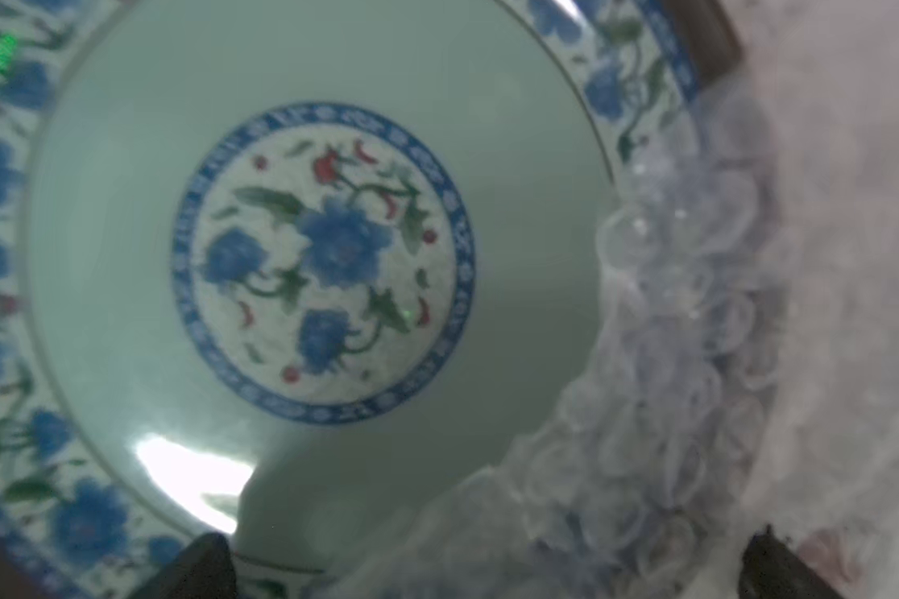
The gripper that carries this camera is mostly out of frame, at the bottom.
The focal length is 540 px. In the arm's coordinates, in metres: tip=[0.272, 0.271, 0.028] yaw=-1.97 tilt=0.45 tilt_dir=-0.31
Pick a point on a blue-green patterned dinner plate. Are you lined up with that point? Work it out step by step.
Blue-green patterned dinner plate: at (261, 65)
Going straight down, the gripper lands at: (493, 543)
Offset right in the picture ≈ -0.043 m
Offset up in the picture ≈ 0.085 m
Picture right, in the arm's axes = (cos(yaw), sin(yaw)) = (cos(-1.97), sin(-1.97)) = (-0.389, -0.921)
Picture up, in the arm's axes = (-sin(yaw), cos(yaw)) = (0.921, -0.389)
Move = offset right * picture right + offset up * picture up = -0.043 * (-0.389, -0.921) + 0.085 * (0.921, -0.389) = (0.095, 0.007) m
Target = tip + move = (0.272, 0.271) + (0.095, 0.007) = (0.367, 0.278) m
Length of the move = sqrt(0.095^2 + 0.007^2) = 0.095 m
Lined up (within 0.02 m)? 0.095 >= 0.02, so no
